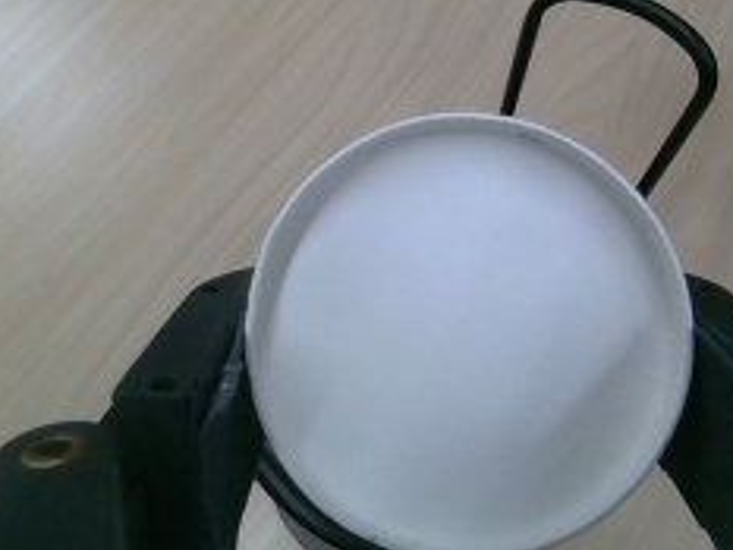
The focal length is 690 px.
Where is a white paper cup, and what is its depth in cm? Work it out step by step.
Location: (467, 325)
Edges: (254, 379), (683, 293)
Size in the image = sqrt((683 - 254)^2 + (379 - 293)^2) = 438 px
Physical size ≈ 5.3 cm
Depth = focal length * physical size / size in the image = 690 * 5.3 / 438 = 8.3 cm
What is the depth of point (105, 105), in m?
0.371
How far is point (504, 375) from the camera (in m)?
0.083
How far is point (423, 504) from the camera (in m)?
0.081
